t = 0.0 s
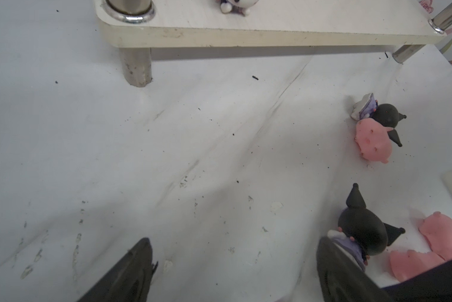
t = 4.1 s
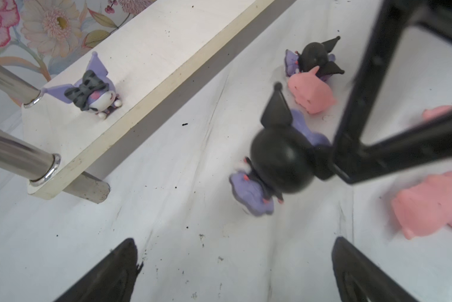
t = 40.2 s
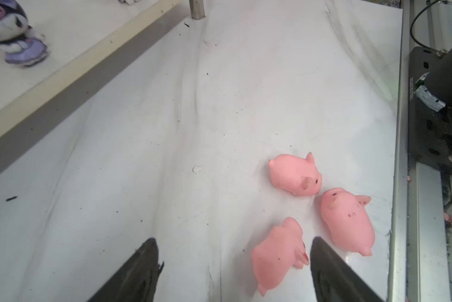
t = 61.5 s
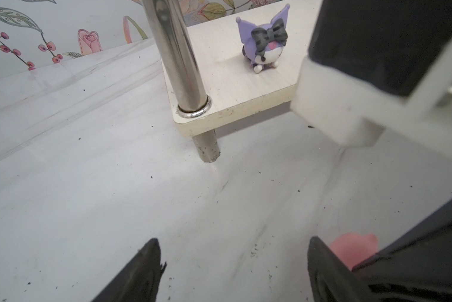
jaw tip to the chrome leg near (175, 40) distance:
4.7 inches
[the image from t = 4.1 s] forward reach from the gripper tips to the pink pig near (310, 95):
4.9 inches
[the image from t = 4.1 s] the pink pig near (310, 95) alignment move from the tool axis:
right 2.9 inches / up 1.3 inches
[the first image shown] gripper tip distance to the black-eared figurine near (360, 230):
4.7 inches
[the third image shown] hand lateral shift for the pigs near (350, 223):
right 3.4 inches
